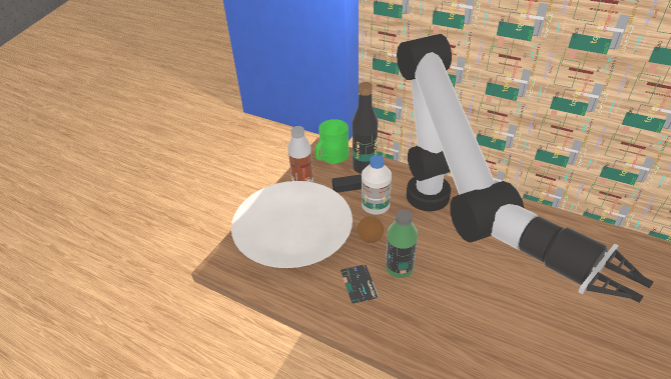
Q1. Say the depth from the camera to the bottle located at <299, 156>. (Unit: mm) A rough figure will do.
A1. Roughly 1139 mm.

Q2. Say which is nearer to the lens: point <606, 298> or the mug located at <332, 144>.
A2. Point <606, 298>.

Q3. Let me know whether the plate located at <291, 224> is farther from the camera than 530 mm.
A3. Yes.

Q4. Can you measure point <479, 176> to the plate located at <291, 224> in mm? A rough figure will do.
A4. Roughly 469 mm.

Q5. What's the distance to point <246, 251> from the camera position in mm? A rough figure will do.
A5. Roughly 1028 mm.

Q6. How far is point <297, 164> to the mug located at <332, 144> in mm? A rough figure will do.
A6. Roughly 121 mm.

